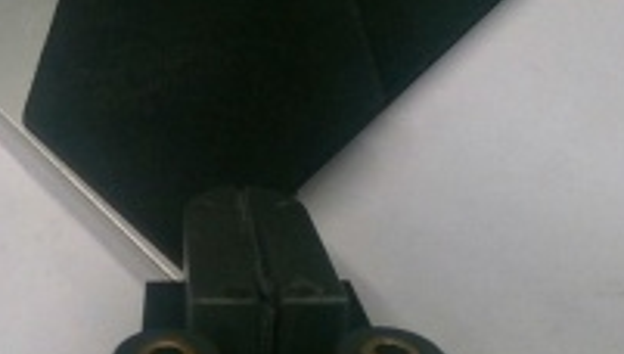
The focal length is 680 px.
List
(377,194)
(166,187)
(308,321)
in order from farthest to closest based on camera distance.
(377,194)
(166,187)
(308,321)

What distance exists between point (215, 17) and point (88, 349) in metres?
0.07

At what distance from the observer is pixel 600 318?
0.11 metres

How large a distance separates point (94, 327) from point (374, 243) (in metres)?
0.05

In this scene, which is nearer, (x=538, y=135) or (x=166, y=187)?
(x=166, y=187)

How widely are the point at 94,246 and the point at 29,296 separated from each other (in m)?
0.01

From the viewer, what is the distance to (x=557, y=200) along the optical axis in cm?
12.4

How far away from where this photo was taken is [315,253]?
0.275ft

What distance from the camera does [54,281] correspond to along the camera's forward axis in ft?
0.36

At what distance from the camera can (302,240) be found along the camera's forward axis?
0.283 feet

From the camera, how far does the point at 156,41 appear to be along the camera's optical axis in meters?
0.12

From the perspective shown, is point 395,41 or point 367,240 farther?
point 395,41

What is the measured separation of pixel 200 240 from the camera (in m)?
0.09

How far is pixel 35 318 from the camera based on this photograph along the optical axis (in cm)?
10.6

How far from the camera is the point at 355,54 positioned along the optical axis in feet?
0.45

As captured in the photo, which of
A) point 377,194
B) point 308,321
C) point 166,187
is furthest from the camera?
point 377,194

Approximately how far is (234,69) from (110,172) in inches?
1.15

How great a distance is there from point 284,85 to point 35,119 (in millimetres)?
49

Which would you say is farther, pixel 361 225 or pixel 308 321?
pixel 361 225

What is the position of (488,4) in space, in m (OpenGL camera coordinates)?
(0.034, 0.035, -0.146)

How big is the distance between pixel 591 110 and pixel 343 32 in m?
0.05

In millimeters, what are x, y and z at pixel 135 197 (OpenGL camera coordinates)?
(-27, -3, -101)

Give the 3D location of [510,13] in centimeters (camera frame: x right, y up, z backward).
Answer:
(3.8, 3.2, -14.5)
